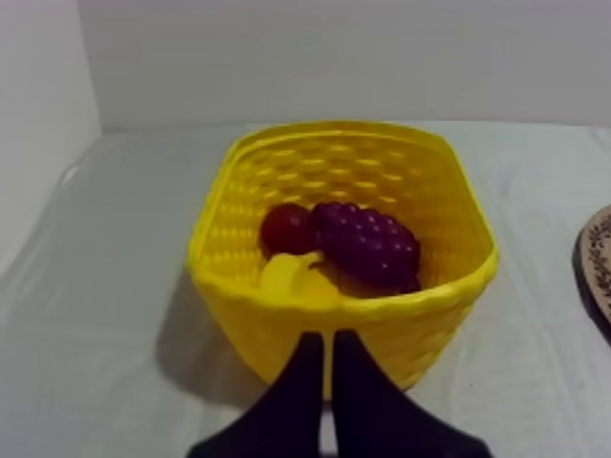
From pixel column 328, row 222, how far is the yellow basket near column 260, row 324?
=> Around 16.0 centimeters.
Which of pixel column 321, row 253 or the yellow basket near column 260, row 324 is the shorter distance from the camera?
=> The yellow basket near column 260, row 324.
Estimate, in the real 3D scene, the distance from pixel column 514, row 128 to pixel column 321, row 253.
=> Around 40.7 centimeters.
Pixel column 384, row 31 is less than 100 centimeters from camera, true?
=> Yes.
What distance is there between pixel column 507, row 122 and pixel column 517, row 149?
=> Around 8.8 centimeters.
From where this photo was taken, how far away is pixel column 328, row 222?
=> Around 39.3 centimeters.
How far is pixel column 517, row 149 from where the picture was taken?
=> Around 57.7 centimeters.
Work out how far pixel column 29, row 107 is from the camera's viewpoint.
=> Around 48.3 centimeters.
